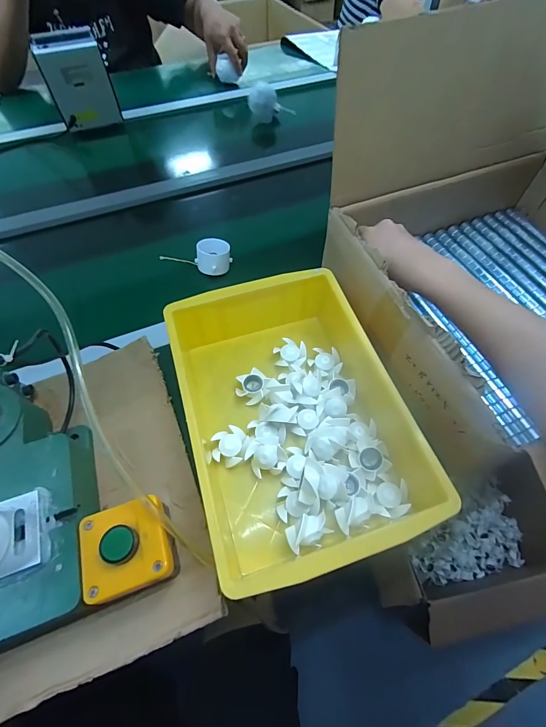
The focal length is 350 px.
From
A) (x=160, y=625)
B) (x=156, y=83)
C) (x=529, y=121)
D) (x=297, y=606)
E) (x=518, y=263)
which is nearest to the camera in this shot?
(x=160, y=625)

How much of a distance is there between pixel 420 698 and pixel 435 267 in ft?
3.44

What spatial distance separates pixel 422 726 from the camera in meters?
0.82

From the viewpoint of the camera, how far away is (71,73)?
741mm

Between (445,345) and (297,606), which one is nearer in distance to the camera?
(445,345)

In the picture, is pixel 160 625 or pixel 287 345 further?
pixel 287 345

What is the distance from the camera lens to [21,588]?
0.916ft

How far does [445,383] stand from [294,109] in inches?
33.04

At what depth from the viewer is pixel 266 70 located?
1075 millimetres

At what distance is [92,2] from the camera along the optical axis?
3.419ft

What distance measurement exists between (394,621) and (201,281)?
1.01 m

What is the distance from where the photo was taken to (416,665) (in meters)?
0.86

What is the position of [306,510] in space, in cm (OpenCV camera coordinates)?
(3.3, 14.6, 34.2)

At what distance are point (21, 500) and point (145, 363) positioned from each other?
7.23 inches

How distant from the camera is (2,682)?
11.62 inches

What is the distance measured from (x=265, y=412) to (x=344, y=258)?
0.21 meters

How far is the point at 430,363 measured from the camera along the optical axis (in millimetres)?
334

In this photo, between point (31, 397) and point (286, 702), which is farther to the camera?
point (286, 702)

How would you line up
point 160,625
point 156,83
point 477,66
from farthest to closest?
point 156,83
point 477,66
point 160,625

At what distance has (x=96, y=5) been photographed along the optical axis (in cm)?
104.8

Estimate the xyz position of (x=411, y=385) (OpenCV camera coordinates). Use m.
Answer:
(0.149, 0.024, 0.371)

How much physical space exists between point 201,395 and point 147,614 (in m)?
0.22

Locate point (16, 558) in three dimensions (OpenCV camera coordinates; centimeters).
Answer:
(-20.9, 15.8, 28.1)
